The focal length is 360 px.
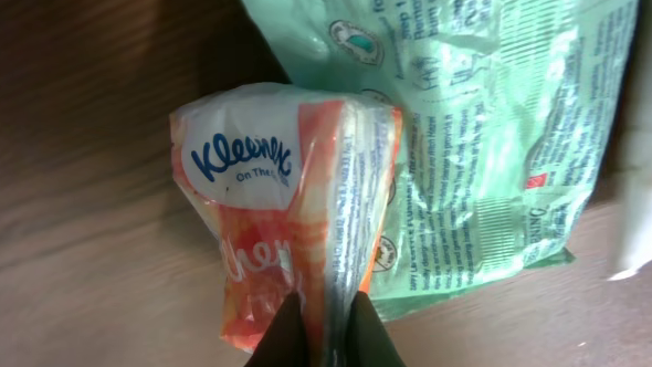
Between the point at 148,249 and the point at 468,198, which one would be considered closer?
the point at 468,198

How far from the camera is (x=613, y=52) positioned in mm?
93

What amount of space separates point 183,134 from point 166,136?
2.3 centimetres

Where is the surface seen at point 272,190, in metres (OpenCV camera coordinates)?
(-0.012, 0.002, 0.079)

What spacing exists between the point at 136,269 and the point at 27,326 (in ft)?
0.189

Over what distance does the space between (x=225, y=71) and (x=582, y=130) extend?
0.101 meters

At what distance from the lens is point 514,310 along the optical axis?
0.573 feet

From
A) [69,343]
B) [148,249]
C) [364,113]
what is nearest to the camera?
[364,113]

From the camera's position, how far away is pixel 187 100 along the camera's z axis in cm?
9.9

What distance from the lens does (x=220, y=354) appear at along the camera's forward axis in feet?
0.549

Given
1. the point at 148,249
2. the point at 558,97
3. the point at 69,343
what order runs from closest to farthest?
the point at 558,97
the point at 148,249
the point at 69,343

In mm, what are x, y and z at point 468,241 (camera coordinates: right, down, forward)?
(43, 18, 110)

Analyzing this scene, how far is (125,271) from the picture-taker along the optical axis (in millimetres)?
132

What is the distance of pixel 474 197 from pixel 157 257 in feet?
0.361

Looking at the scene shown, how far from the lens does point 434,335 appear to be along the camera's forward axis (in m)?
0.178

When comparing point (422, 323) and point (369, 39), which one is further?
point (422, 323)

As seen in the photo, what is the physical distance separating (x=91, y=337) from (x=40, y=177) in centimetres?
8.2

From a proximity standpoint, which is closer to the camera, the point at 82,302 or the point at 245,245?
the point at 245,245

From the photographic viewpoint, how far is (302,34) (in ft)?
0.278

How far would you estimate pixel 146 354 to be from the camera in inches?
6.35

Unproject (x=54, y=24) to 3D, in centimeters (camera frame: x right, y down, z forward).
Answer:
(-6.6, -3.9, 8.5)

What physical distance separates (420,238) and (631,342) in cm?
19.0

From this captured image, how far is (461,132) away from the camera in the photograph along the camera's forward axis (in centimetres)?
9.0
